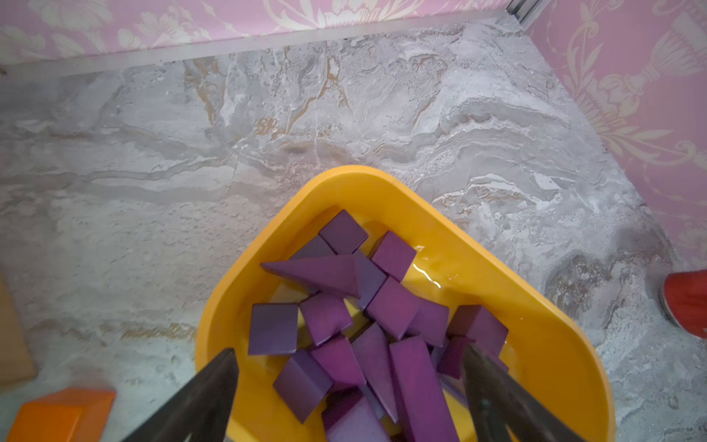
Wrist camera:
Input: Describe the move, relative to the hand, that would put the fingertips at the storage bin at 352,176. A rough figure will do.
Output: right: 0 cm, up: 3 cm, forward: 11 cm
